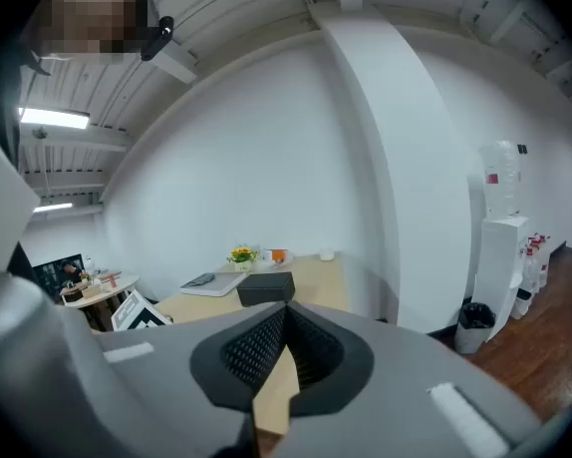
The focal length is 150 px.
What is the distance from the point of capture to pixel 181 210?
4.736ft

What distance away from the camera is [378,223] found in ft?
3.27

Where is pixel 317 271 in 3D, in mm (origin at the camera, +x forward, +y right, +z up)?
(825, 177, -244)

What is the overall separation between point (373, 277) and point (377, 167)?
2.722 ft

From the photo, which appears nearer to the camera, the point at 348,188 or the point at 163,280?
the point at 348,188

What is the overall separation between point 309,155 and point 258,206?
564mm

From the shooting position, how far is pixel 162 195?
1.51 m

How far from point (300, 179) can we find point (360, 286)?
0.98 metres

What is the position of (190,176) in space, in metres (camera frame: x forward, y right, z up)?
(1.355, -0.975, 0.539)

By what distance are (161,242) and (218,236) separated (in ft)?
3.26

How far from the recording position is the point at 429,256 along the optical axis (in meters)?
0.69

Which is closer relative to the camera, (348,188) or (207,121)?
(348,188)

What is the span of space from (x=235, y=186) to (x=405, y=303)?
1553 mm

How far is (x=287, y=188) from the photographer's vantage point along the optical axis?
1132 mm

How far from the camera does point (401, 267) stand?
749 mm

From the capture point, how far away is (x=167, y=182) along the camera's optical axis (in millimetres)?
1459

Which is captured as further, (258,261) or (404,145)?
(258,261)

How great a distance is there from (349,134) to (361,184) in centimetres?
39.0

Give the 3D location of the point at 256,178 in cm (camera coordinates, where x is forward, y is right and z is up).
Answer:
(118.4, -24.1, 41.5)

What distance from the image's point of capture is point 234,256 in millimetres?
1055

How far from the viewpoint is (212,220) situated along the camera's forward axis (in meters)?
1.35

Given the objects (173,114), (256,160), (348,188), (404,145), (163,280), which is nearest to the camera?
(404,145)

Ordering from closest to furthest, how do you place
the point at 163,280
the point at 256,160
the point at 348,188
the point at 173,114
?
1. the point at 348,188
2. the point at 256,160
3. the point at 173,114
4. the point at 163,280
